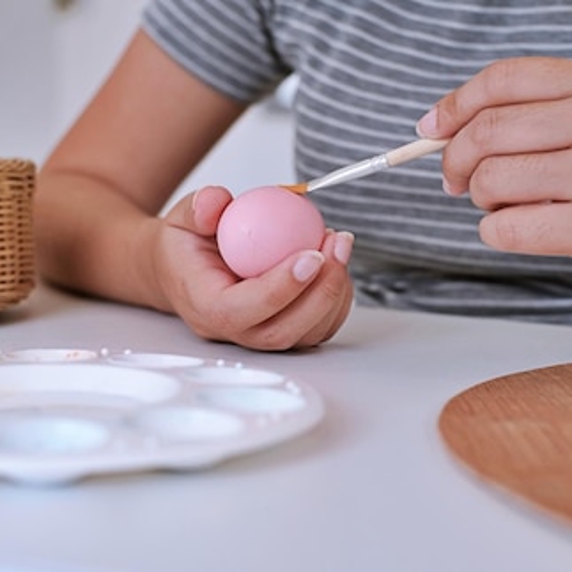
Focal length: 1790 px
The true width of the pink egg @ (266,229) is 4.5 centimetres.
The distance from the white paint palette @ (39,413) to the pink egg @ (266,229) is 18.5 centimetres.
